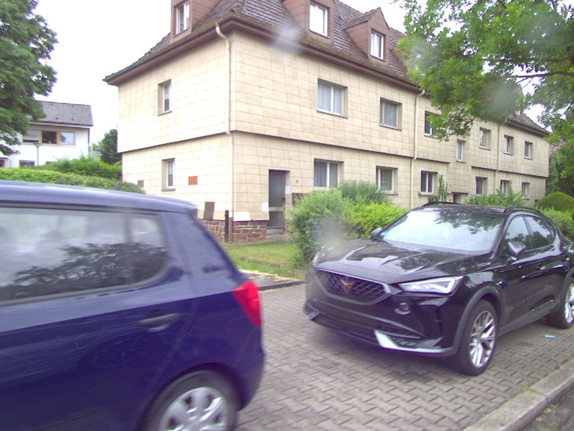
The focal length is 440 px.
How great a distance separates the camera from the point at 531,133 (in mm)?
29570

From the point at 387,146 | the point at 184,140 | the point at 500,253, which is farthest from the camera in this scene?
the point at 387,146

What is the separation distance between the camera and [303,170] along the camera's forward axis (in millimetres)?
14677

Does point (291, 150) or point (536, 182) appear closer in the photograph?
point (291, 150)

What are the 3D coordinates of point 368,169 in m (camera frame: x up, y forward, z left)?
(1.75, 17.23, -3.18)

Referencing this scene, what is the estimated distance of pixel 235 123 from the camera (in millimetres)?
12494

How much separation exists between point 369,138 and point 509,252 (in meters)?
12.9

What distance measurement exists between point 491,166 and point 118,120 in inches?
795

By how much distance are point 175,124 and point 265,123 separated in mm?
3535

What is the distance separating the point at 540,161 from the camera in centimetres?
3101

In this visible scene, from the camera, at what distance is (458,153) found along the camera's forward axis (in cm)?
2219

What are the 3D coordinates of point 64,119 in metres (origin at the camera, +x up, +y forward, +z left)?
(8.19, 38.04, 19.73)

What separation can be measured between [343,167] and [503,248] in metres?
12.0

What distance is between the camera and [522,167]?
2857 centimetres

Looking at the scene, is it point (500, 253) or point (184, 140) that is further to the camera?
point (184, 140)

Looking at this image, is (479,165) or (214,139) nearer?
(214,139)

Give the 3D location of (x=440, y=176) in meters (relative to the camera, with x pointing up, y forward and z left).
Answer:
(1.82, 21.34, -7.42)

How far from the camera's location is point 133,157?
57.7 ft

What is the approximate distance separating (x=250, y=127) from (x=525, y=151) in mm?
23125

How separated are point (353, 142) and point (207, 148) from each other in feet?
18.5

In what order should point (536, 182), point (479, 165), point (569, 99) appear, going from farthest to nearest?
point (536, 182), point (479, 165), point (569, 99)

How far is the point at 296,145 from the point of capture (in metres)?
14.4

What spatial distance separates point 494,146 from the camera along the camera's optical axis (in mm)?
25434
